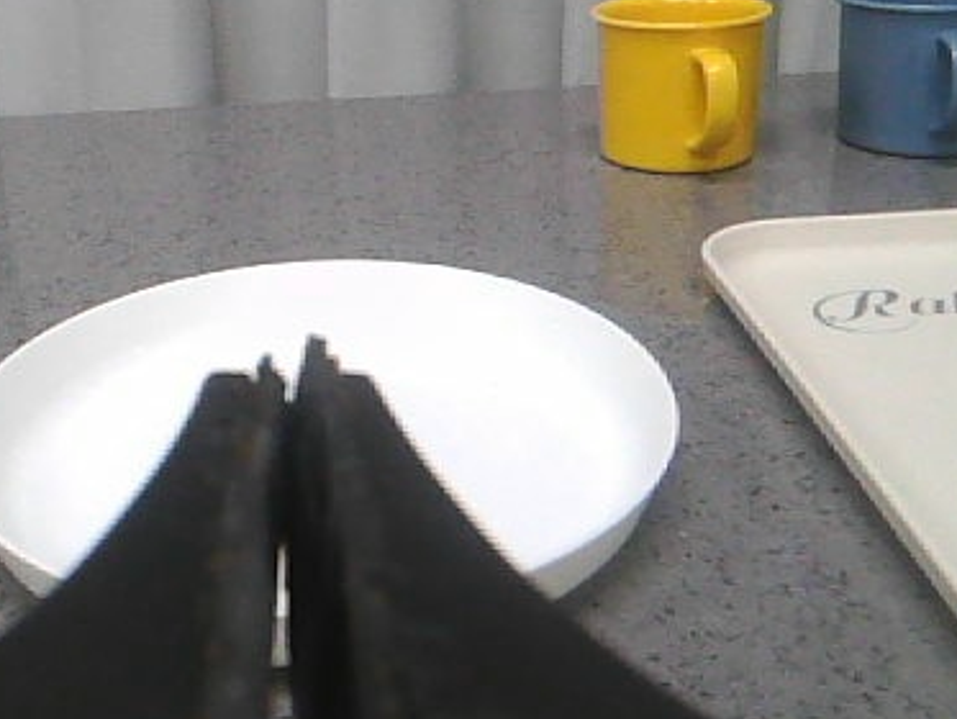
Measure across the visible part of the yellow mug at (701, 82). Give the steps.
Real size ≈ 6.5 cm
Endpoints: (601, 82), (758, 82)
Size in the image = 758 - 601 = 157 px
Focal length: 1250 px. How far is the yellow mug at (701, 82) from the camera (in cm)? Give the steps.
Depth = focal length * real size / size in the image = 1250 * 6.5 / 157 = 51.8 cm
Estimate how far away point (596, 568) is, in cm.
28.3
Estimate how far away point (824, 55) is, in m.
0.71
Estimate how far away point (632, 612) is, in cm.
26.8
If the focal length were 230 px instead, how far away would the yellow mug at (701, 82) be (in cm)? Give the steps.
Depth = focal length * real size / size in the image = 230 * 6.5 / 157 = 9.5 cm
